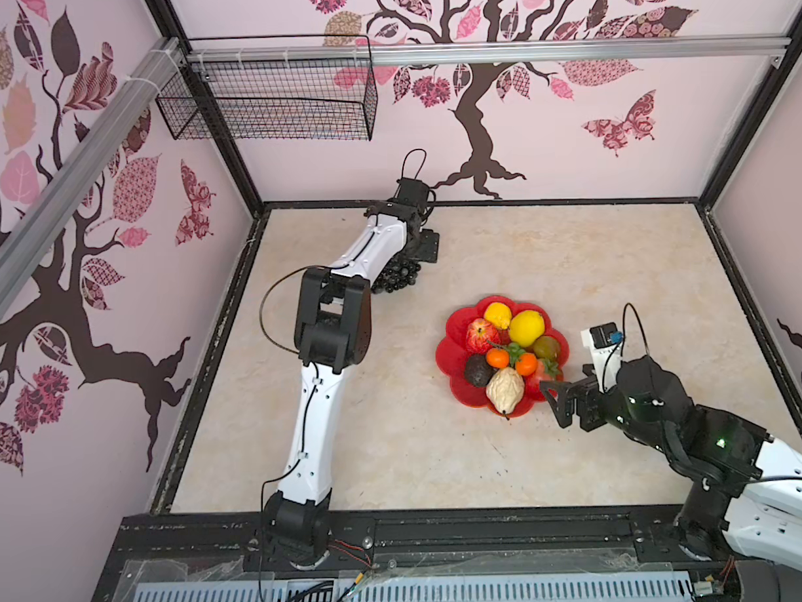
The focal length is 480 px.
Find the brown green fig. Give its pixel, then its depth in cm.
(546, 347), 90.8 cm
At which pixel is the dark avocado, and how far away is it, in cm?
(477, 368), 86.8 cm
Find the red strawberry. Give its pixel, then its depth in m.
(548, 370), 0.874 m
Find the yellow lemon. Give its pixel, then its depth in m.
(527, 327), 0.932 m
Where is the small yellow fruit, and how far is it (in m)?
(497, 312), 0.961 m
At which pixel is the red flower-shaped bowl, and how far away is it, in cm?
(451, 354), 93.7 cm
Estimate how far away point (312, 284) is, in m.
0.65
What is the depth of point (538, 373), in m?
0.87
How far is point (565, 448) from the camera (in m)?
0.85
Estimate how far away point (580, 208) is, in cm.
123.3
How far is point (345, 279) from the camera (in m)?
0.66
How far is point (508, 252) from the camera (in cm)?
113.6
